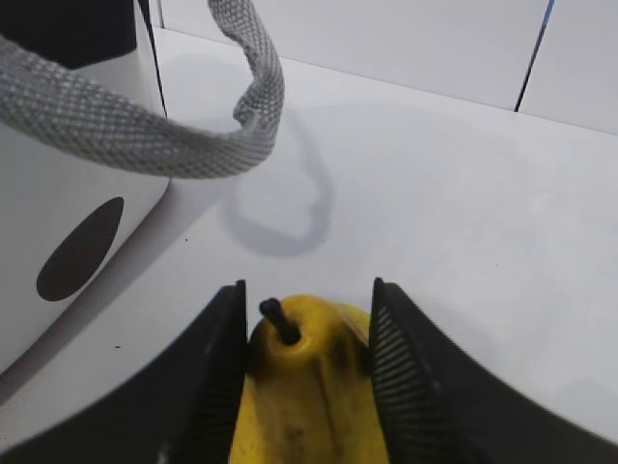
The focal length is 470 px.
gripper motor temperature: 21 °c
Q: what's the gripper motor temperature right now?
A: the gripper motor is at 21 °c.
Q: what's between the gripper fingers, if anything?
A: a yellow fruit-like thing with a dark tip
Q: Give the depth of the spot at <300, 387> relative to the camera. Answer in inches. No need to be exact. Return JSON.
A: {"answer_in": 4}
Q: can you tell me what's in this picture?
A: two dark gripper fingers are around a yellow fruit-like object over a white surface, with a grey woven strap or cable at the top left and a white object with a dark oval on the left side.
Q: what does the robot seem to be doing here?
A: it seems to be picking up or placing a yellow, fruit-like object on a white surface.
